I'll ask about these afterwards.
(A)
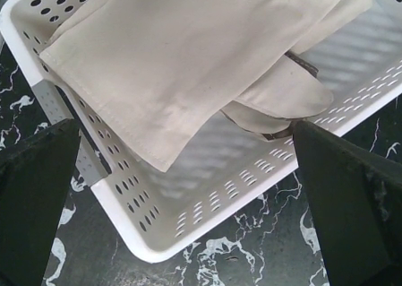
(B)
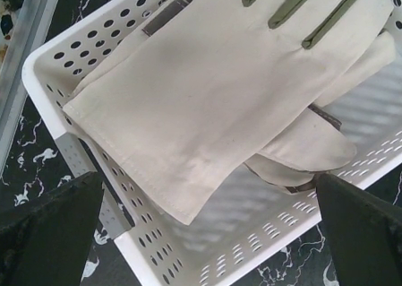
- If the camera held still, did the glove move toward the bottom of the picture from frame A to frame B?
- yes
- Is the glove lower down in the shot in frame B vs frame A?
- yes
